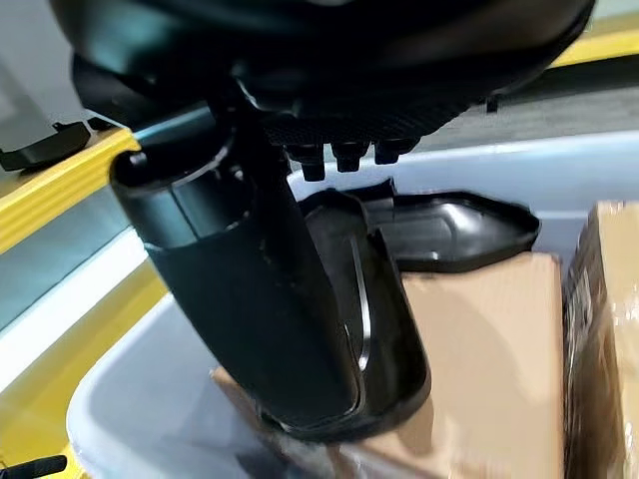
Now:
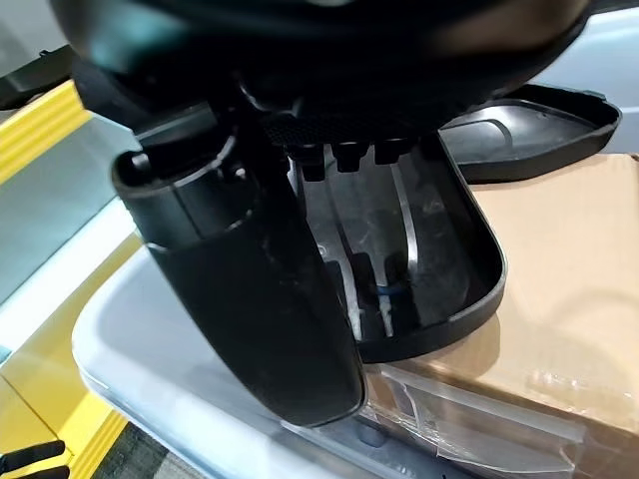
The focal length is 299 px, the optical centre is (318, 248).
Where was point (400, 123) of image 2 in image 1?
on the gripper
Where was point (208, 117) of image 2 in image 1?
on the gripper
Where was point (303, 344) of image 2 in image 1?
on the gripper
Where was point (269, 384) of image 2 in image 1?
on the gripper
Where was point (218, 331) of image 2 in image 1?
on the gripper
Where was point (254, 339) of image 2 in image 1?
on the gripper
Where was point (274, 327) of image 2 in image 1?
on the gripper
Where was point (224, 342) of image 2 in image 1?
on the gripper
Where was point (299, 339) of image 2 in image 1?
on the gripper
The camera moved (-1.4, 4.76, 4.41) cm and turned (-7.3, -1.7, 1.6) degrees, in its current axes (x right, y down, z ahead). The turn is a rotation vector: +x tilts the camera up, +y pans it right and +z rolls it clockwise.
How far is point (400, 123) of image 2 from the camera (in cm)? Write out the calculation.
In image 1: it moves with the camera, so can't triangulate
Estimated depth ~ 6.1 cm
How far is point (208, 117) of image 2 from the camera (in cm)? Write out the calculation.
In image 1: it moves with the camera, so can't triangulate
Estimated depth ~ 5.0 cm
